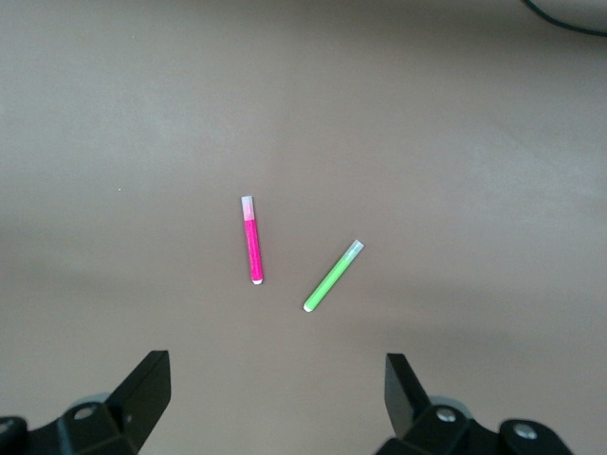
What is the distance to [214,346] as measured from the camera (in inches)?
22.62

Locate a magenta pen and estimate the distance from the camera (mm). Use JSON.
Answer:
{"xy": [251, 243], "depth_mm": 549}

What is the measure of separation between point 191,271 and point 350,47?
0.41 meters

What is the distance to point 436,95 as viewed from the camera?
21.01 inches

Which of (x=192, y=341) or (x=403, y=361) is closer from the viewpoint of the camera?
(x=403, y=361)

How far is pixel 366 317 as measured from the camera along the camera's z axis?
1.864ft

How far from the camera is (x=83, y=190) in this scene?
550 mm

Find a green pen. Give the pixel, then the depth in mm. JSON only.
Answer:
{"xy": [334, 277], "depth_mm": 550}

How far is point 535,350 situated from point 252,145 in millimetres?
542

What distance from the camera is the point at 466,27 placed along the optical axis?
1.719ft

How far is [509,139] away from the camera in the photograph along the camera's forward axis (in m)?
0.54

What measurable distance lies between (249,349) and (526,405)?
45.2cm

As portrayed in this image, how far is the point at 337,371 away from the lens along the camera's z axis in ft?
1.90

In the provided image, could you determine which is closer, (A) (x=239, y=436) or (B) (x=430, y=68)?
(B) (x=430, y=68)

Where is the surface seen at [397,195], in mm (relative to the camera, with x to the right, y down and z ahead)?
(137, -50, 549)

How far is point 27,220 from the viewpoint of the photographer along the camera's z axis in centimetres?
55.5

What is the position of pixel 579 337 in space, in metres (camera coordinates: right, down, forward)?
(0.429, 0.171, 0.571)

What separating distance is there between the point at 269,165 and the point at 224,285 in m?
0.20
